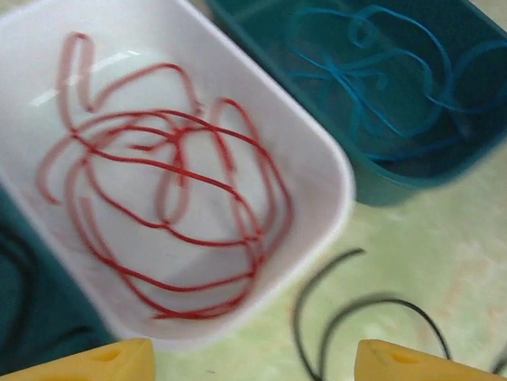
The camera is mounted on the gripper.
Operator: To center the gripper's aim on the white oval plastic tub at pixel (5,64), which vertical direction in the camera picture?
Robot: Up
Operator: To grab the teal bin at pixel (419,85), do I steer left or right?
Robot: Right
Operator: Quick one: is the white oval plastic tub at pixel (5,64) leftward of the tool tip? (Y/N)
Robot: Y
Operator: From where this photo was taken, how far away is the teal bin at pixel (419,85), in millimetres?
Robot: 318 mm
